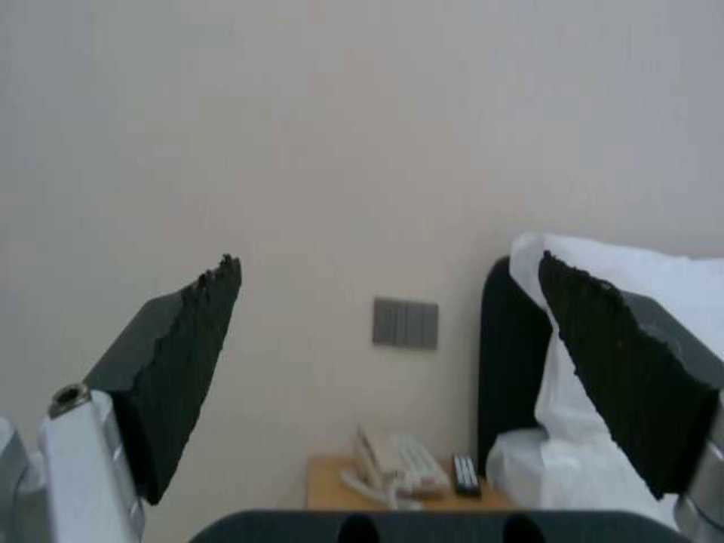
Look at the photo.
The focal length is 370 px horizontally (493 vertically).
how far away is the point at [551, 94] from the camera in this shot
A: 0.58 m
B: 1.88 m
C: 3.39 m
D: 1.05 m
D
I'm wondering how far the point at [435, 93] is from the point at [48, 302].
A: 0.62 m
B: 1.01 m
B
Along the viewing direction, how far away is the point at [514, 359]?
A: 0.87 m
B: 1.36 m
A
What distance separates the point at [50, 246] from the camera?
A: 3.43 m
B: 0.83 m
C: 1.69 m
B
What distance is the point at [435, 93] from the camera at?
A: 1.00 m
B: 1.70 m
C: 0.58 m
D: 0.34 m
A
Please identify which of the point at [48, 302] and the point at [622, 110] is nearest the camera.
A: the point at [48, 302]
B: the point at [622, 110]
A
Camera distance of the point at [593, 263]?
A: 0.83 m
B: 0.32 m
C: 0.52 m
A
